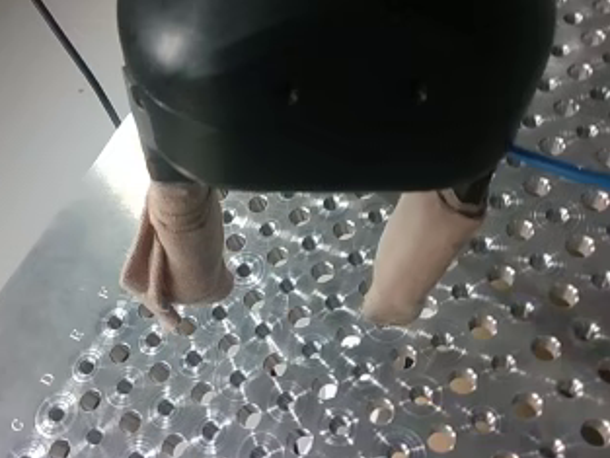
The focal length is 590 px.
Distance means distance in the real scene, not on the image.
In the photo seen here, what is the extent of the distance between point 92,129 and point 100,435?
1.22 m

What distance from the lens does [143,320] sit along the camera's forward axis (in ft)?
0.76

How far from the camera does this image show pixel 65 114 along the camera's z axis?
1368 mm

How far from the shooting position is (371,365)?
0.670ft

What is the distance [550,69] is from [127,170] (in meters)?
0.19

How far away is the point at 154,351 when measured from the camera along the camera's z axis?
22.4 centimetres

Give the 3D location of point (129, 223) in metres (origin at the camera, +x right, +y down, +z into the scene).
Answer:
(-0.078, -0.003, 0.260)

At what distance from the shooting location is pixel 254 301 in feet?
0.74

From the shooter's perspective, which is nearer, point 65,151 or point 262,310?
point 262,310

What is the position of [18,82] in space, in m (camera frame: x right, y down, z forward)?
(-0.720, -0.368, 1.467)

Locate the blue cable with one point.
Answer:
[591,176]

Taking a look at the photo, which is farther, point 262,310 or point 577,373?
point 262,310

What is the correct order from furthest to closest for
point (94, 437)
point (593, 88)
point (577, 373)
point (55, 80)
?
point (55, 80)
point (593, 88)
point (94, 437)
point (577, 373)

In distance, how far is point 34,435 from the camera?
0.709 feet

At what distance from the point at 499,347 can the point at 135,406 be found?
13.0 centimetres

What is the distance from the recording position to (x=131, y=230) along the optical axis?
0.26 meters

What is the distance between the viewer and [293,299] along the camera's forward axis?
224 millimetres

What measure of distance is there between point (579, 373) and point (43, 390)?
0.629 feet
